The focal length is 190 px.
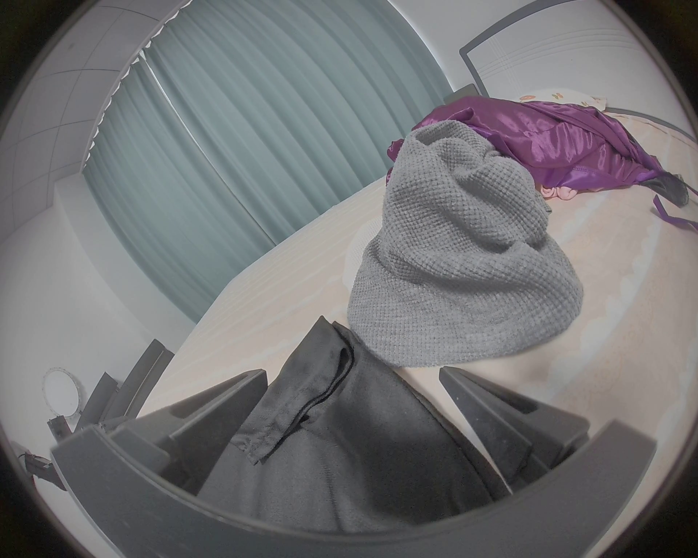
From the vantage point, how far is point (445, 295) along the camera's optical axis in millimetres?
101

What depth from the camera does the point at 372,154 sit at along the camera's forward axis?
1.10 metres

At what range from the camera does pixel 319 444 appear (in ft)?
0.32

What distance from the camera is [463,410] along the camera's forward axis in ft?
0.21

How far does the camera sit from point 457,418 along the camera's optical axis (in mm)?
77

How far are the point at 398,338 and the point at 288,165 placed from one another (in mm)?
1354

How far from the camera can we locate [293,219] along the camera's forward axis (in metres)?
1.31

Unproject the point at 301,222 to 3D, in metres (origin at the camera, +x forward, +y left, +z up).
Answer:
(1.329, 0.341, 0.416)

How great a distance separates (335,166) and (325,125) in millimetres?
286

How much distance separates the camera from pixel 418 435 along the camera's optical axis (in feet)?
0.24

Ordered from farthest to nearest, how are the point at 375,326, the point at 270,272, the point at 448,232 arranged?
the point at 270,272
the point at 375,326
the point at 448,232

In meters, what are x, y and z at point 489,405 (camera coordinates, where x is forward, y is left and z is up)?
(0.051, -0.052, -0.046)

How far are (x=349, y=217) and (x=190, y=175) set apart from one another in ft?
4.85

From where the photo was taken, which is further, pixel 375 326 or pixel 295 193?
pixel 295 193

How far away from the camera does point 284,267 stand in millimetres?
515

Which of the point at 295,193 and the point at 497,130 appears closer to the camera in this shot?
the point at 497,130

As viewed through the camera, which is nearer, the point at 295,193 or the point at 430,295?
the point at 430,295

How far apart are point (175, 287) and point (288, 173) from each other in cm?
179.5

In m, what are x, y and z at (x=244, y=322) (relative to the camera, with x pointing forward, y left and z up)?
(0.375, 0.229, -0.096)

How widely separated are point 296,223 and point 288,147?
20.94 inches

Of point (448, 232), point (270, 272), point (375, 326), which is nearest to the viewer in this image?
point (448, 232)

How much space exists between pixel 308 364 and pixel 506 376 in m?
0.14

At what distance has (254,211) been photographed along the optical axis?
1.27 meters
